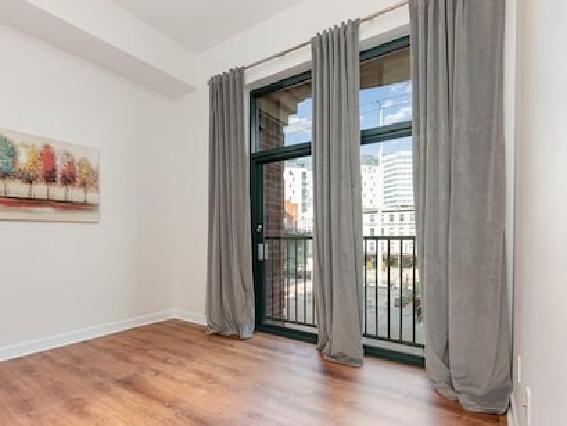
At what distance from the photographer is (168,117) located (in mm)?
4046

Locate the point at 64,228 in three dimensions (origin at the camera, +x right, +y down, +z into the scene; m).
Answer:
(-2.12, 0.15, 2.84)

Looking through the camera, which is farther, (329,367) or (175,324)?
(175,324)

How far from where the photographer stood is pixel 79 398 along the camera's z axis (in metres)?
1.76

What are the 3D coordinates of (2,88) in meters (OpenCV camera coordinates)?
(-2.37, -1.03, 2.52)

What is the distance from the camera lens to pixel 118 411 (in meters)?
1.65

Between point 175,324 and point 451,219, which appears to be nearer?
point 451,219

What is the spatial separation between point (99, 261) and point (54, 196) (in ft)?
2.53

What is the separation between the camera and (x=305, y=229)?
3.35m

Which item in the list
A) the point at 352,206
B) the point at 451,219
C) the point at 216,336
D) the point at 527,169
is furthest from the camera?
the point at 216,336

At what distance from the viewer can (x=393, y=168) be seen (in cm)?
288

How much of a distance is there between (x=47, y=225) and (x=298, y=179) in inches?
96.2

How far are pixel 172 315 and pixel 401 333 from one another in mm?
2618

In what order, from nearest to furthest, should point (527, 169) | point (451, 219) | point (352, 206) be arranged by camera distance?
point (527, 169) → point (451, 219) → point (352, 206)

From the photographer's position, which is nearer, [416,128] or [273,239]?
[416,128]

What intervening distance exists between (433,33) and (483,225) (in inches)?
51.5

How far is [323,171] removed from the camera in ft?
9.09

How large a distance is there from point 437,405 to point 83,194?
335 cm

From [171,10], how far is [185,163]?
1.52 metres

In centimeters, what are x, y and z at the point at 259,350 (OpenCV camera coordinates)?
(-23, 125, 278)

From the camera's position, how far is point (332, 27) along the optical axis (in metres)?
2.99

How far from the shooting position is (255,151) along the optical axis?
3516mm

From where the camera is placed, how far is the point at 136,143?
11.8 feet
